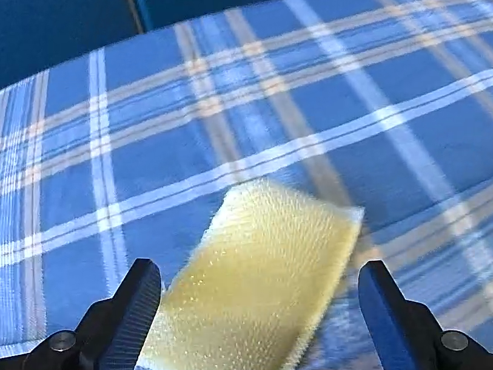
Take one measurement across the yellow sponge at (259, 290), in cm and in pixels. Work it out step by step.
Real size ≈ 5.2 cm
Edges: (191, 255), (318, 321)
Size in pixels = √((318 − 191)² + (321 − 255)²) = 143 px
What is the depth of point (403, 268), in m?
0.135
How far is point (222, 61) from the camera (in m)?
0.214
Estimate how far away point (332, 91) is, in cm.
19.2
